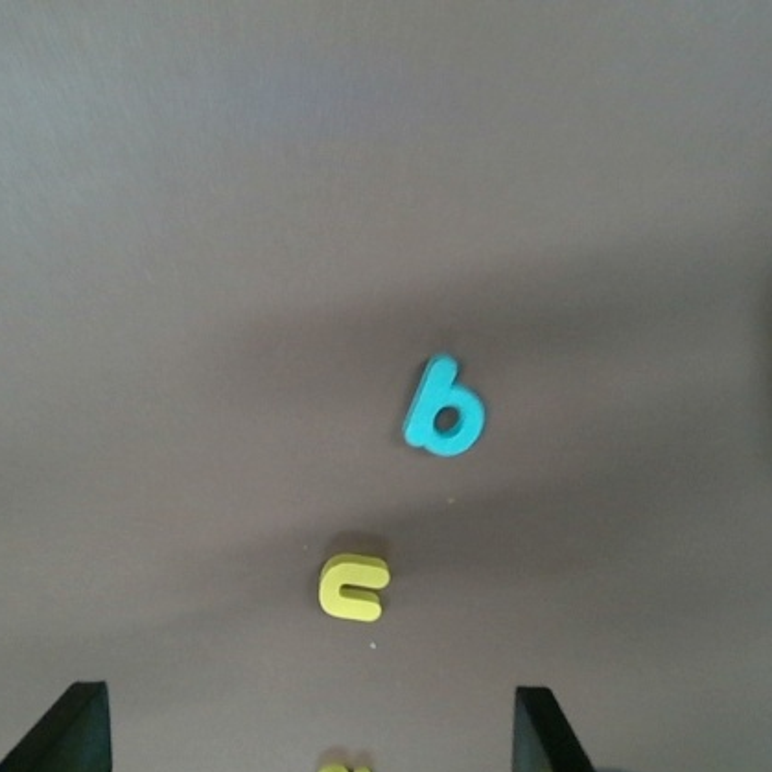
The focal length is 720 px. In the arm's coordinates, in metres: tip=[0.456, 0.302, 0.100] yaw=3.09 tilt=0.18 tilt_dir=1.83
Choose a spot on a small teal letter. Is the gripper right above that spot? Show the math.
Small teal letter: pixel (441, 395)
Where the gripper would land: (317, 526)
Gap right in the image: about 0.043 m
Gap up in the image: about 0.050 m
Image right, in the arm's axes = (cos(yaw), sin(yaw)) = (cos(3.09), sin(3.09)) = (-0.999, 0.052)
Image up, in the arm's axes = (-sin(yaw), cos(yaw)) = (-0.052, -0.999)
Move = gap right * image right + gap up * image up = 0.043 * (-0.999, 0.052) + 0.050 * (-0.052, -0.999) = (-0.046, -0.048) m
Target = tip + move = (0.456, 0.302) + (-0.046, -0.048) = (0.410, 0.254) m
Length of the move = sqrt((-0.046)^2 + (-0.048)^2) = 0.066 m
Lined up (within 0.02 m)? 0.066 >= 0.02, so no
